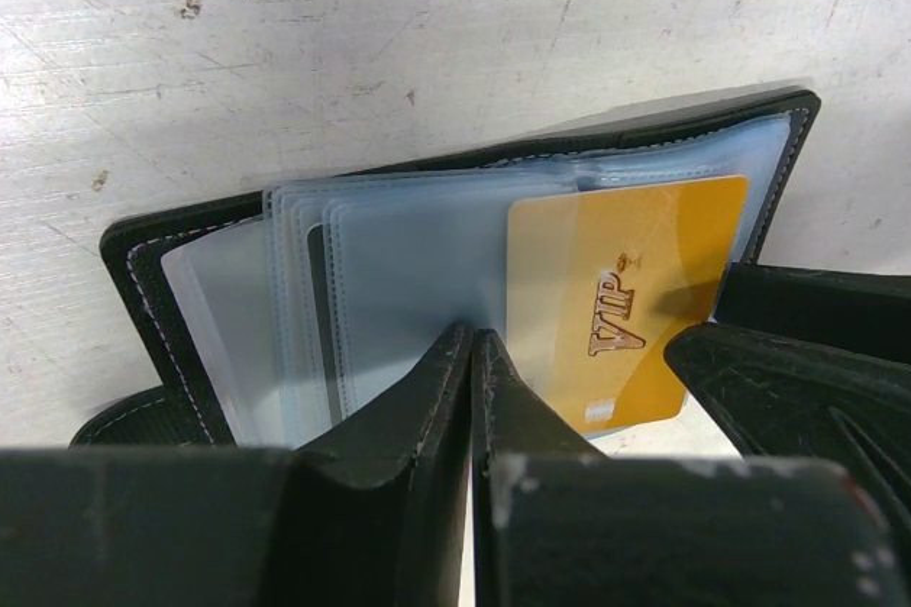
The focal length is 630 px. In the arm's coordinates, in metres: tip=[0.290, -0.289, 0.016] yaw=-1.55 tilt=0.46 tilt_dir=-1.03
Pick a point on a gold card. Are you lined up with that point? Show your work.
Gold card: at (622, 289)
Where the gripper would land: (459, 316)
Offset right in the image ≈ 0.038 m
Offset up in the image ≈ 0.006 m
Image right, in the arm's axes = (cos(yaw), sin(yaw)) = (cos(-1.55), sin(-1.55)) = (0.021, -1.000)
Image up, in the arm's axes = (-sin(yaw), cos(yaw)) = (1.000, 0.021)
Move = offset right * image right + offset up * image up = 0.038 * (0.021, -1.000) + 0.006 * (1.000, 0.021) = (0.007, -0.038) m
Goal = tip + move = (0.290, -0.289) + (0.007, -0.038) = (0.297, -0.327) m
Length of the move = sqrt(0.007^2 + (-0.038)^2) = 0.039 m
Lined up (within 0.02 m)? 0.039 >= 0.02, so no
